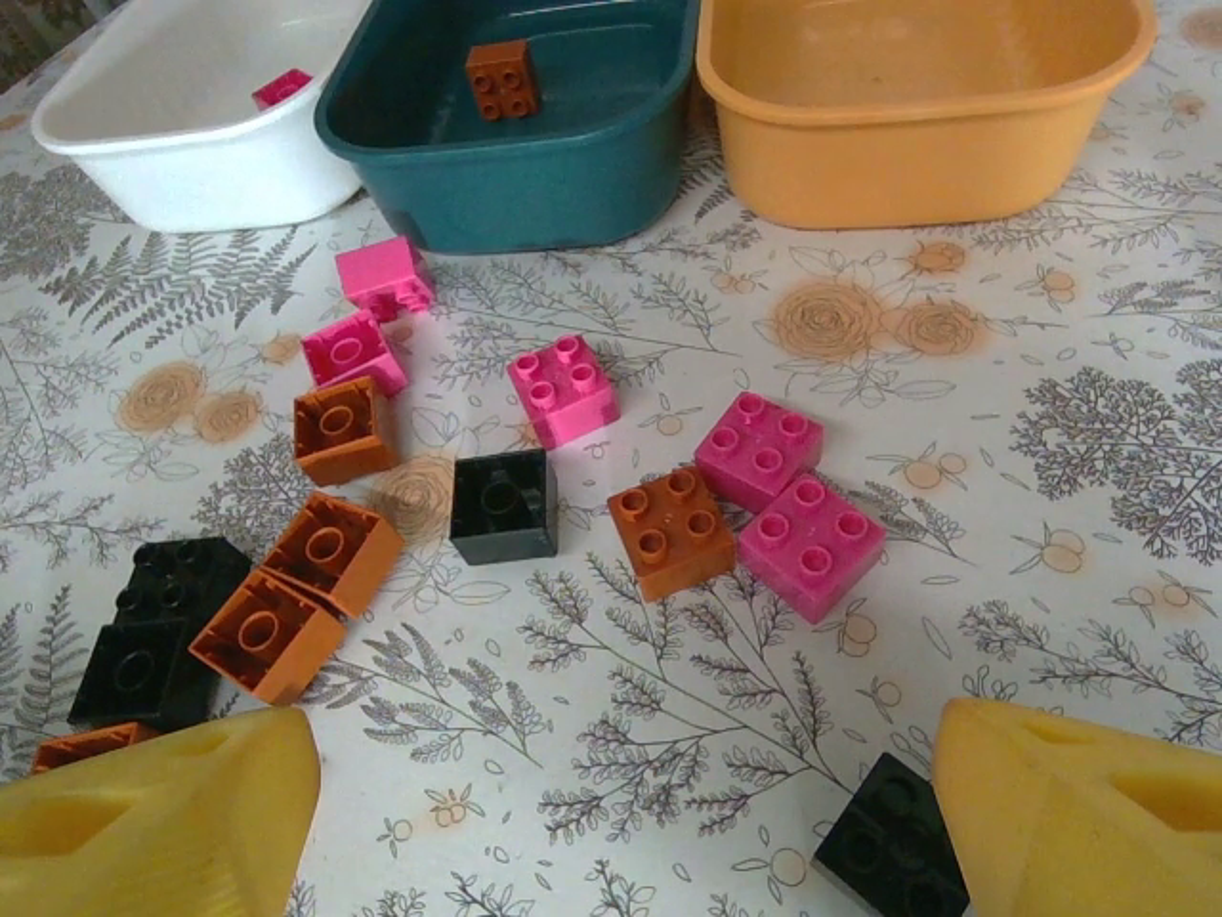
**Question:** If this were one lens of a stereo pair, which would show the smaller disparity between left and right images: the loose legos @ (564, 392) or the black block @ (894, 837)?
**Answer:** The loose legos.

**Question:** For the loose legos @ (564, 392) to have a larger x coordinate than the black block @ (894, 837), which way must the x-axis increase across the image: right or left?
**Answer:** Left.

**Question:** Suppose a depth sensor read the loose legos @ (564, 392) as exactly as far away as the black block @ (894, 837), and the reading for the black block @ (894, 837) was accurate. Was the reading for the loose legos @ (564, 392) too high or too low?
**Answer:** Too low.

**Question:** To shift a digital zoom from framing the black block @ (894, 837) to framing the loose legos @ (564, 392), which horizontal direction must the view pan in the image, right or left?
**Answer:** Left.

